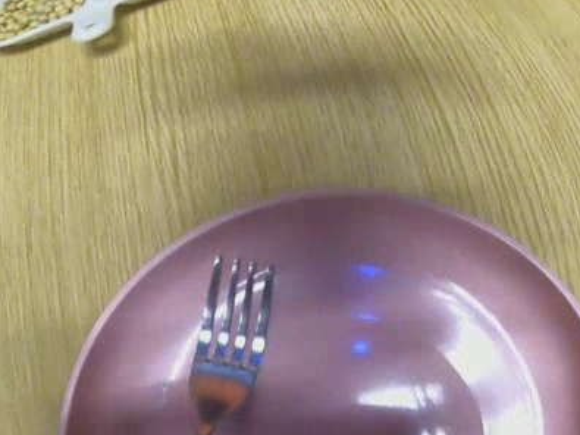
Input: The surface at (90,49) is less than 10 cm from camera, true? True or false?
Output: false
Input: Estimate the distance from the camera to the surface at (413,178). Give it in cm.
Output: 20
Input: For this image, determine the depth of the surface at (278,275). Give it in cm.
Output: 18
Input: For this image, is the camera closer to the surface at (494,266) or not, when compared with the surface at (530,149)? True or false?
Output: true
Input: What's the distance to the surface at (413,343) from the camera position (cm)?
Output: 17
Input: Work out how far the surface at (103,351) is from the camera's viewpoint. Give it in cm.
Output: 16
